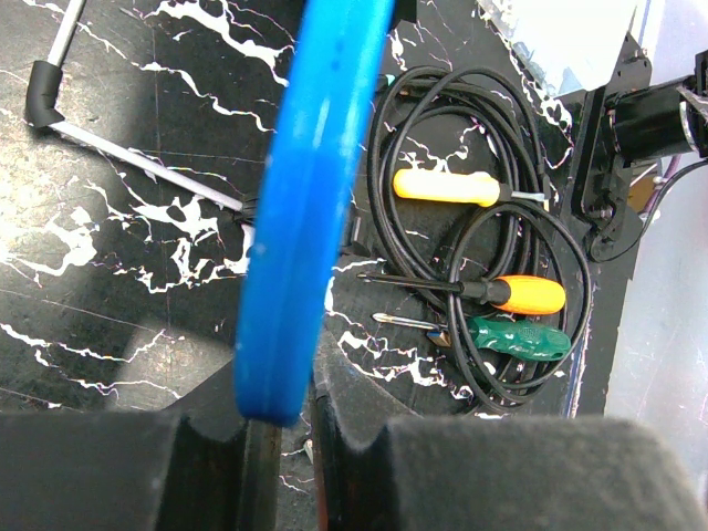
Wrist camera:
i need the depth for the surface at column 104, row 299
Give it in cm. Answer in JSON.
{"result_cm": 19.6}
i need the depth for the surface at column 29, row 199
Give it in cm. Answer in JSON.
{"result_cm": 17.9}
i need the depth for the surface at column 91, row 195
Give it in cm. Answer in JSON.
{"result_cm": 19.4}
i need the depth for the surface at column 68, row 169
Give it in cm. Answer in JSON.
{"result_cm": 18.8}
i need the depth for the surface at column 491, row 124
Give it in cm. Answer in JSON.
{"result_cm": 35.4}
